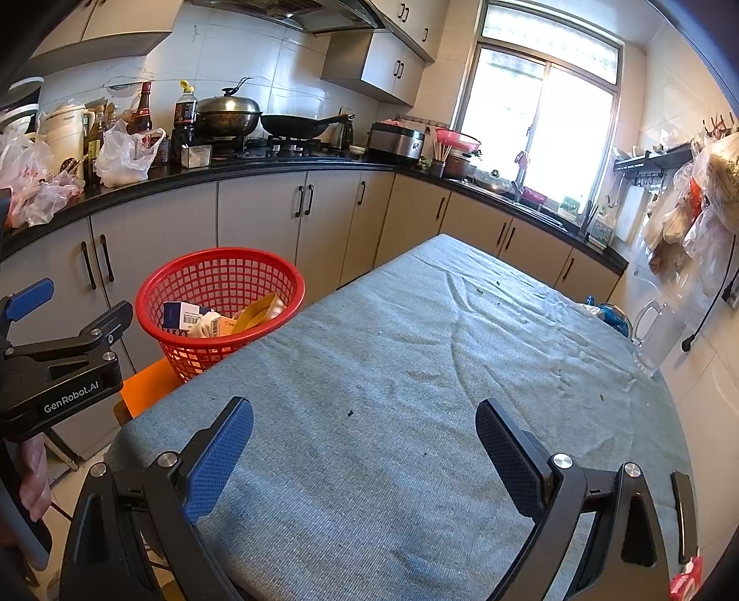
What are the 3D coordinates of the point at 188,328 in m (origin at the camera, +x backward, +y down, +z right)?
(-0.313, 0.012, -0.225)

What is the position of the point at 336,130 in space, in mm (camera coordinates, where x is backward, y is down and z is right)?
(-1549, -1233, -185)

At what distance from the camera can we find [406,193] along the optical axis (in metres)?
1.542

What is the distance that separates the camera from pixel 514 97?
1372 mm

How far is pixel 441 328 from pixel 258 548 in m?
0.290

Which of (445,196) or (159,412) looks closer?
(159,412)

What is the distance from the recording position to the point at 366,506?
0.149 m

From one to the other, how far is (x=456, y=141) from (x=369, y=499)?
197.1 cm

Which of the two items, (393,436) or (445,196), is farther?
(445,196)

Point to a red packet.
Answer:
(688, 577)

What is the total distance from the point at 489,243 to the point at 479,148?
0.760 metres

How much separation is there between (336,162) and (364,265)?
80.5 cm

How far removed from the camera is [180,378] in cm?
29.0

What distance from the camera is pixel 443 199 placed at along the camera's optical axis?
1453 mm

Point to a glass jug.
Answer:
[655,337]

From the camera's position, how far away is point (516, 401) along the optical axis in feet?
0.839

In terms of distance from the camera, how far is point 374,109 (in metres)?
1.787

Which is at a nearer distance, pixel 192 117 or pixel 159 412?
pixel 159 412

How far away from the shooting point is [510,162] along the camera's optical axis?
160.4cm
